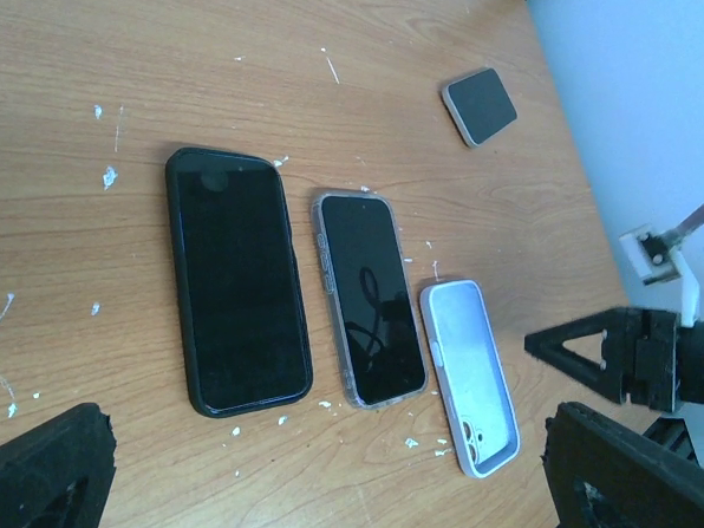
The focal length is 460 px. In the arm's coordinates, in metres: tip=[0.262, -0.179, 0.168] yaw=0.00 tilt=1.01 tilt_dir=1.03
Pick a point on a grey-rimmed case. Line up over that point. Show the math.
Grey-rimmed case: pixel (321, 242)
Going straight down, the gripper lands at: (109, 438)
Gap right in the picture: about 0.115 m
Gap up in the picture: about 0.127 m
Picture right, in the arm's axes = (cos(yaw), sin(yaw)) = (cos(0.00), sin(0.00)) = (1.000, 0.000)
Picture up, in the arm's axes = (-sin(yaw), cos(yaw)) = (0.000, 1.000)
Move = gap right * picture right + gap up * picture up = 0.115 * (1.000, 0.000) + 0.127 * (0.000, 1.000) = (0.115, 0.127) m
Goal = tip + move = (0.262, -0.179) + (0.115, 0.127) = (0.377, -0.052) m
Length of the move = sqrt(0.115^2 + 0.127^2) = 0.171 m
Lined up already (within 0.02 m)? 0.171 >= 0.02, so no
